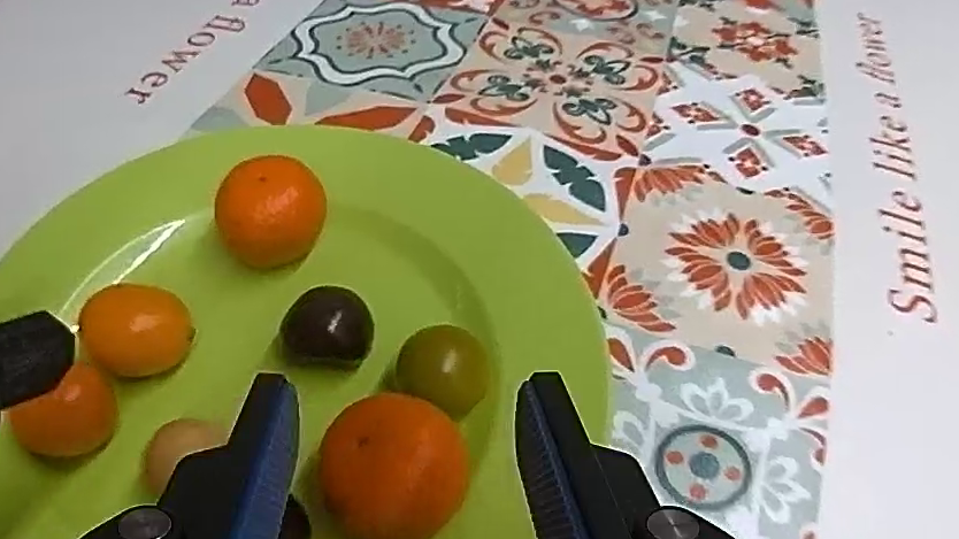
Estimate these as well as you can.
Along the image's vertical axis, the small dark fruit at (329, 324) is displaced from the green plate at (426, 236) in this direction: down.
To be horizontally centred in the photo, the small dark fruit at (329, 324) would need to move right.
